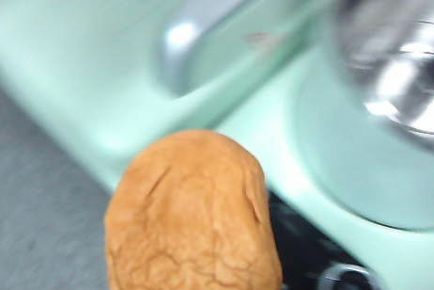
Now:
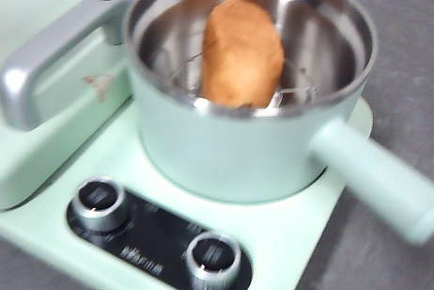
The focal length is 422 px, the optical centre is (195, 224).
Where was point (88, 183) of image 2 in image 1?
hidden
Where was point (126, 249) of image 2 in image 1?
hidden
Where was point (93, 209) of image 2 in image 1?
hidden
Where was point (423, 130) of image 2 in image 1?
out of view
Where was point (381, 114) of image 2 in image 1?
out of view
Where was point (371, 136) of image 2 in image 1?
out of view
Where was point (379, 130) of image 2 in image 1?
out of view
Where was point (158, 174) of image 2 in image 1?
[302, 170]
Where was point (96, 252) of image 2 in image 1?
hidden
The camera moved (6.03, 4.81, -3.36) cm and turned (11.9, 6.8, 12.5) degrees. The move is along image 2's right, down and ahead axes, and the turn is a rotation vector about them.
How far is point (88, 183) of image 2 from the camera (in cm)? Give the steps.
Same point in image 1: hidden, so can't triangulate
Depth ≈ 27.9 cm
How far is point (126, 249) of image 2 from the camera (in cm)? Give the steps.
Same point in image 1: hidden, so can't triangulate
Depth ≈ 27.6 cm
